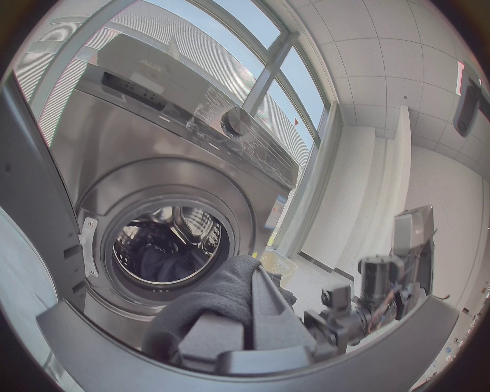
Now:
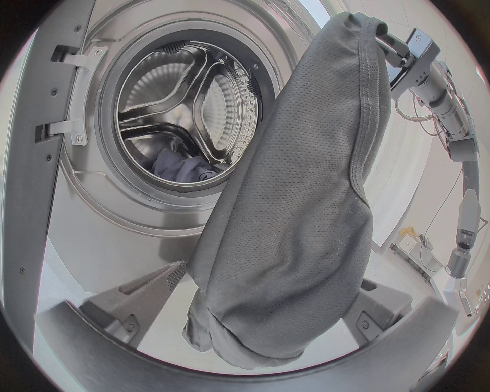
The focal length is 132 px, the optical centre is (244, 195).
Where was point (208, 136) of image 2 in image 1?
[186, 226]
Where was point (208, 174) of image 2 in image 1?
[182, 272]
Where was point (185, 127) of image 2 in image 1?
[166, 221]
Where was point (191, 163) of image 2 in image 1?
[169, 263]
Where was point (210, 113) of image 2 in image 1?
[188, 209]
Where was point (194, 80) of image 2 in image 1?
hidden
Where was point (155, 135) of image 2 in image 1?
[141, 227]
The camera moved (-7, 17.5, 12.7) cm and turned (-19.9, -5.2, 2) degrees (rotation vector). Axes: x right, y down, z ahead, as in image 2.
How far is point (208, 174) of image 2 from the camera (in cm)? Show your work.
Same point in image 1: (182, 272)
Lens distortion: too large to triangulate
Estimated depth: about 33.0 cm
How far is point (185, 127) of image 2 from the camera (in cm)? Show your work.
Same point in image 1: (166, 221)
Lens distortion: too large to triangulate
Estimated depth: about 40.2 cm
